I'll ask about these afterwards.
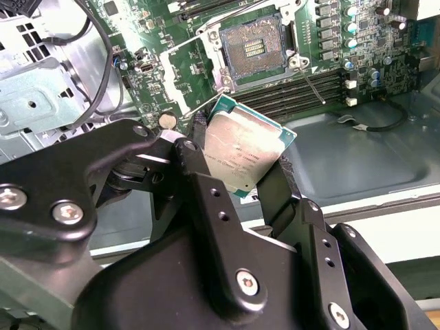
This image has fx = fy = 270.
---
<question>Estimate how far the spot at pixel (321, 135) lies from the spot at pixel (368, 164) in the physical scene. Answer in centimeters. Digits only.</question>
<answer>6.6</answer>
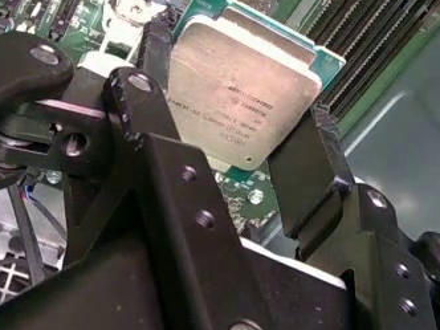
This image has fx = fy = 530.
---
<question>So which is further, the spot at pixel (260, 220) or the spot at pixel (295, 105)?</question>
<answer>spot at pixel (260, 220)</answer>
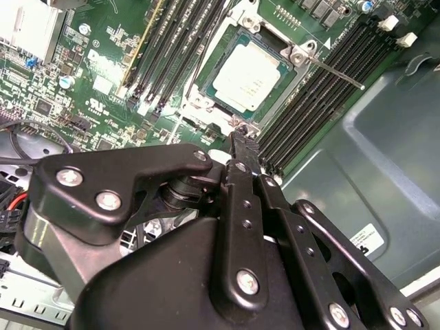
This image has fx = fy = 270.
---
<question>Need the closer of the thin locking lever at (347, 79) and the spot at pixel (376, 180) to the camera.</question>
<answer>spot at pixel (376, 180)</answer>
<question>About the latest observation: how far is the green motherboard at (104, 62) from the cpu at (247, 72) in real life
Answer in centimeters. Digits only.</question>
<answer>11.3</answer>
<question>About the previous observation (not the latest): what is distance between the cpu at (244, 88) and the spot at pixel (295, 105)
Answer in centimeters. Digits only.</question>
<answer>1.6</answer>
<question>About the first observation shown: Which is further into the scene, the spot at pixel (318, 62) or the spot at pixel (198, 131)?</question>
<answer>spot at pixel (318, 62)</answer>
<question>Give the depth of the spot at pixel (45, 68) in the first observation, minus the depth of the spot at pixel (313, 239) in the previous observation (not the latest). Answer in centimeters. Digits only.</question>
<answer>7.5</answer>
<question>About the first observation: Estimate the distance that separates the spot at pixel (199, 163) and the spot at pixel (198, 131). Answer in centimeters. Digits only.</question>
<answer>3.5</answer>
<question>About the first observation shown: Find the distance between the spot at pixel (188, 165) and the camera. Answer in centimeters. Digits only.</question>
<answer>10.4</answer>
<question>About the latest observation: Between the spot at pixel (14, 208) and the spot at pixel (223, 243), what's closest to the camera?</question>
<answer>spot at pixel (223, 243)</answer>
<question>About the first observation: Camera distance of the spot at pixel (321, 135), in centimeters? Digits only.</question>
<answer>28.8</answer>
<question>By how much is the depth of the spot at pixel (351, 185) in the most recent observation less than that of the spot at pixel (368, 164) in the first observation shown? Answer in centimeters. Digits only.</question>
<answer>3.8</answer>
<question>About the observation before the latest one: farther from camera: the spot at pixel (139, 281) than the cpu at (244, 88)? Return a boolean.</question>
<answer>False</answer>
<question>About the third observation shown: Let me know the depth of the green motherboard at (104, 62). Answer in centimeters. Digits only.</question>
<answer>21.2</answer>
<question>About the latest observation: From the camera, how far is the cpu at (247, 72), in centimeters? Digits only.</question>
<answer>21.0</answer>
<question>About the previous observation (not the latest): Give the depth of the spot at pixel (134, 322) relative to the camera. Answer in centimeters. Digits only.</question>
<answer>6.8</answer>
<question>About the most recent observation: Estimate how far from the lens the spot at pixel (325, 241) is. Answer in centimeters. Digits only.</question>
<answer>11.0</answer>
